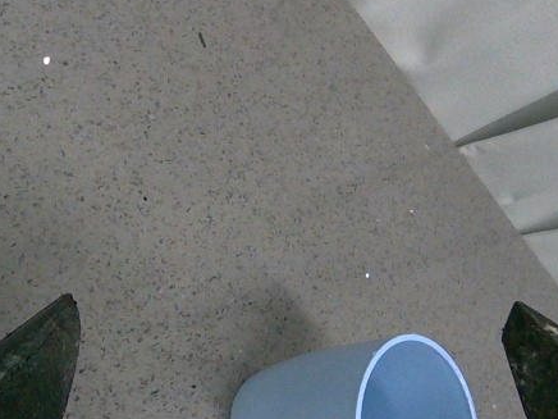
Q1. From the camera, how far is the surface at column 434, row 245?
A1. 17in

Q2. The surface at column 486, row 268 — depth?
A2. 19in

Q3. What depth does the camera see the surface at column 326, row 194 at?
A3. 15in

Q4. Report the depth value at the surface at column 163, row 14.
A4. 13in

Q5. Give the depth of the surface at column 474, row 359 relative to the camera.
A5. 17in

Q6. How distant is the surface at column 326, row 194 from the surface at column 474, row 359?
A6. 8in

